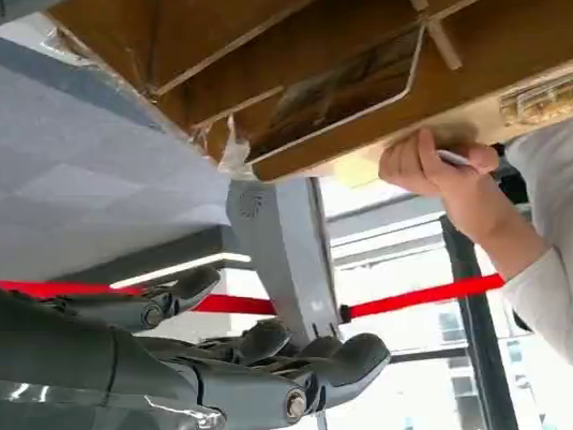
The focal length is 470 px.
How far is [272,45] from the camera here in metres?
0.184

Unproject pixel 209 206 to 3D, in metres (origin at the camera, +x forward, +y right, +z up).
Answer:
(3.060, -0.514, 0.056)

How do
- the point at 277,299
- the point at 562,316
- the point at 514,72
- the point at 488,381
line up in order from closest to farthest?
1. the point at 514,72
2. the point at 562,316
3. the point at 277,299
4. the point at 488,381

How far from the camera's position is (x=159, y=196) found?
2.765 meters

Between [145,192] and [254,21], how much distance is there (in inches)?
103.61

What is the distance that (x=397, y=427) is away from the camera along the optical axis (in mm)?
3608

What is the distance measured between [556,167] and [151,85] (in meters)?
0.844

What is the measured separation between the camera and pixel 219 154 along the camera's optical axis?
0.217 meters

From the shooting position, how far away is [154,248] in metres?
3.778

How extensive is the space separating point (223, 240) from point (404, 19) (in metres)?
3.364

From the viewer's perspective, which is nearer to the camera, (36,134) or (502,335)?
(36,134)

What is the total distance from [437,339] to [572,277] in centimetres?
302.0

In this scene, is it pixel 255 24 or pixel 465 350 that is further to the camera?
pixel 465 350

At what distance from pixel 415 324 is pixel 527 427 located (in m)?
1.006

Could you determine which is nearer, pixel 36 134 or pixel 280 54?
pixel 280 54

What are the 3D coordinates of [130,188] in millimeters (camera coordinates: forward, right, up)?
(2588, -887, 151)

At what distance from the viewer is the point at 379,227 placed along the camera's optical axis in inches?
142.47

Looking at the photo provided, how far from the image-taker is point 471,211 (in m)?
0.721

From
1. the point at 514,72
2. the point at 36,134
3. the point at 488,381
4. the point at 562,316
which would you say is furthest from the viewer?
the point at 488,381

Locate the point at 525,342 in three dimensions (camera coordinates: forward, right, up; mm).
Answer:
(3183, 1617, -867)

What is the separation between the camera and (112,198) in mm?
2689

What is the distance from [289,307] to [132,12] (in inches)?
45.59

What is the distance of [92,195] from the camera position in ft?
8.539
